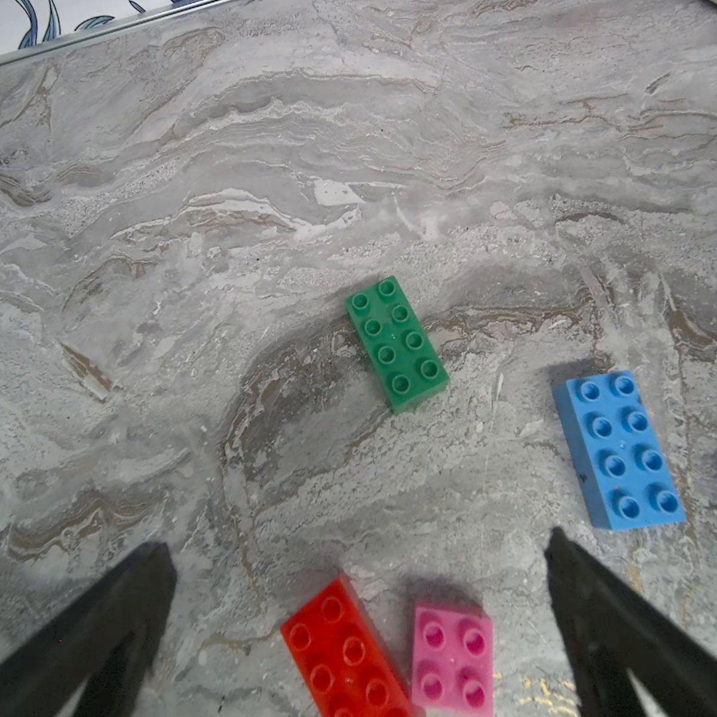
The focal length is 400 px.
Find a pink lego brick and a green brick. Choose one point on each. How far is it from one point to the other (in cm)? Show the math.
Pink lego brick: at (453, 631), depth ≈ 16.5 cm
Green brick: at (406, 362), depth ≈ 20.8 cm
Difference in the image plane ≈ 10.3 cm
Depth difference = 20.8 - 16.5 = 4.3 cm
Total distance = √(difference in the image plane² + depth difference²) = √(10.3² + 4.3²) = 11.2 cm
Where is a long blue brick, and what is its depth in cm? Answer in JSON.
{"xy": [616, 454], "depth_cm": 18.0}
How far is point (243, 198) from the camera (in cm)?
27.9
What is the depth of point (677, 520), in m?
0.172
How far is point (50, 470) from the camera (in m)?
0.225
